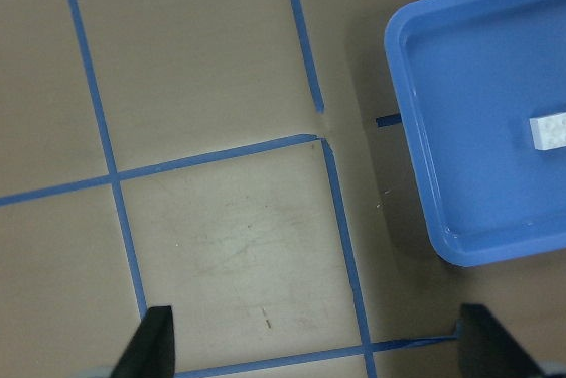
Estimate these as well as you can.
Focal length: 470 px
the blue tray near <491, 55> sideways distance from gripper:
202 mm to the right
forward gap from the jaw tips along the gripper's axis to the blue tray near <491, 55>:
330 mm
Aim at the blue tray near <491, 55> image vertical direction:
up
